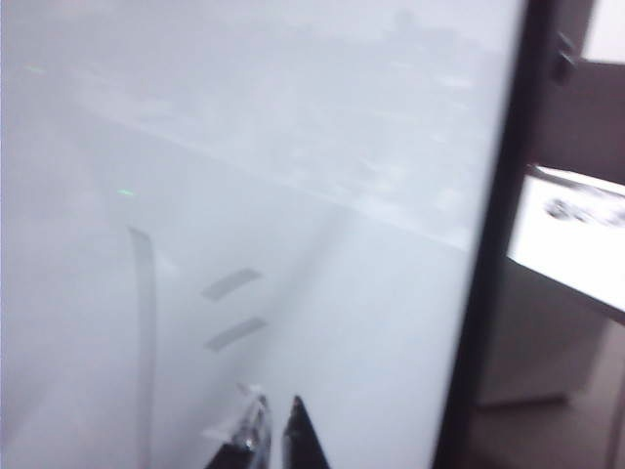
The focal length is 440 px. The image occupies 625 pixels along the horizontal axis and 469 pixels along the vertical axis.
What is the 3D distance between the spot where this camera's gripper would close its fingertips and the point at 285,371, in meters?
0.165

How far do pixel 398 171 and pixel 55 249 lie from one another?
183 mm

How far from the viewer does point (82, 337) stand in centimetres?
16.9

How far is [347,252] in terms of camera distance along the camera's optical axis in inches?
10.12

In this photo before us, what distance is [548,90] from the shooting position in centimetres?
31.8

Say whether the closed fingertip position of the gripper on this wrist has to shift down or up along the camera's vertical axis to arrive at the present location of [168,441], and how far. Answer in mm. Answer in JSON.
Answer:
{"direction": "down", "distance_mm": 61}

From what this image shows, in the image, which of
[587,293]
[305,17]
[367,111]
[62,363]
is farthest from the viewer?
[587,293]

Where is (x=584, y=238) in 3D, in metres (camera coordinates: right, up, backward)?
(0.571, -0.007, -0.966)

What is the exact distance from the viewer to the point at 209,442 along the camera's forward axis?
23.2 centimetres

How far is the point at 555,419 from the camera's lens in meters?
1.476

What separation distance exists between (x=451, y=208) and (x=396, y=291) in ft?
0.239

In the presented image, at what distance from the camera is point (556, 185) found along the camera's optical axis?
1.300 m

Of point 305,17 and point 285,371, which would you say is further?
point 285,371

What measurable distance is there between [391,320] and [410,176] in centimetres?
10.5

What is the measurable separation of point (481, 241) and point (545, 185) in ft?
3.553

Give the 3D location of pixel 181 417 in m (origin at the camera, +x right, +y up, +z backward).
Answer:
(-0.067, -0.087, -0.214)

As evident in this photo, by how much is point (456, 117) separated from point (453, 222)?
0.259 ft

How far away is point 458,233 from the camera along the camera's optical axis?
339 mm

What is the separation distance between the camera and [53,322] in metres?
0.160

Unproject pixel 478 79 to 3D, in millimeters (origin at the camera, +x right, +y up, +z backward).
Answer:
(102, 102, -290)

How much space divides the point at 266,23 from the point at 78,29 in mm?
70

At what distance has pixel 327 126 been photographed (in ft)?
0.708

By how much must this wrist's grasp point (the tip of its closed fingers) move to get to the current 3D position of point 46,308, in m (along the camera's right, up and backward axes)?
(-0.087, 0.012, -0.062)

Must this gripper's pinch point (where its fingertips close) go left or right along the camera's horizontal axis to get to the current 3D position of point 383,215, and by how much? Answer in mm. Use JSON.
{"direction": "right", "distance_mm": 47}

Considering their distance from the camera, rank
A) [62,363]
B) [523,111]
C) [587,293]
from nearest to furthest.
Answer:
[62,363] < [523,111] < [587,293]

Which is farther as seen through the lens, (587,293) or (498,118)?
(587,293)
